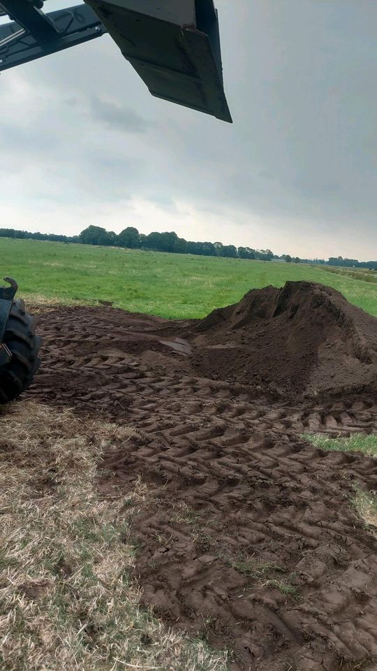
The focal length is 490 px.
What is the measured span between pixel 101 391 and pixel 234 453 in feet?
8.66

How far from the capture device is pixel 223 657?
7.75 ft

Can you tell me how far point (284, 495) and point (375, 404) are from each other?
354 cm

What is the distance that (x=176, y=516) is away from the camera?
3568 mm

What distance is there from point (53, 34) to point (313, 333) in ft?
19.9

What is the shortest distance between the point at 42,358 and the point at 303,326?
4.72m

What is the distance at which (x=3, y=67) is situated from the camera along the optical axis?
628cm

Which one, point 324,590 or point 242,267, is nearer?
point 324,590

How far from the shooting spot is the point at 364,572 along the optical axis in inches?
122

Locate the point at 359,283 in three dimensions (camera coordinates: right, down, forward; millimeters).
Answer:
(15279, -4655, 43812)

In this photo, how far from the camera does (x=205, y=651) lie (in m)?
2.37

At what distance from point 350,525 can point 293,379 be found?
4326 mm

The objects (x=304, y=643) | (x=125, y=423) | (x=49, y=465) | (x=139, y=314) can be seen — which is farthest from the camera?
(x=139, y=314)

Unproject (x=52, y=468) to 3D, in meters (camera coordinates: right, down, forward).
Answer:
(-1.17, 1.15, 4.23)

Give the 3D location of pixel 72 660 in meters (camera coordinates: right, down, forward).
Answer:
(-0.52, 1.46, 2.20)

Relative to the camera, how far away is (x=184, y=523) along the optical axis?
3488 millimetres

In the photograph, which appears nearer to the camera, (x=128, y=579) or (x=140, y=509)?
(x=128, y=579)

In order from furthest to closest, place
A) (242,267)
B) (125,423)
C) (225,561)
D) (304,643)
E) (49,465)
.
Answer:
(242,267), (125,423), (49,465), (225,561), (304,643)

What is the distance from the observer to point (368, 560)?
3.21 m

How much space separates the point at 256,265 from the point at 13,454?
54.2 metres

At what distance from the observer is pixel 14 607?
8.02ft

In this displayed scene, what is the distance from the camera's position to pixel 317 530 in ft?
11.7

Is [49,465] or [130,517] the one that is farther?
[49,465]
